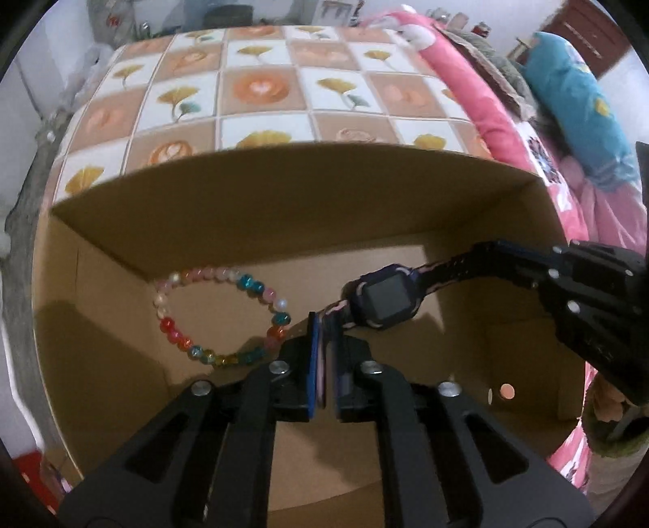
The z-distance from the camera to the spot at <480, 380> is 19.9 cm.
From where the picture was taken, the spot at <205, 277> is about 16.1 cm away.
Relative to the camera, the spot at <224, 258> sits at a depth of 15.7 cm.
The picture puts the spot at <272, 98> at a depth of 23.0 cm.
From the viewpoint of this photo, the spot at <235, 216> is 11.4 cm away.
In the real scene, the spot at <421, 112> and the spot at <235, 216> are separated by 29.2 cm, point to point.
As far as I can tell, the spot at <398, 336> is 19.0 cm from the camera.
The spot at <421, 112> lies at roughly 27.4 cm from the camera.
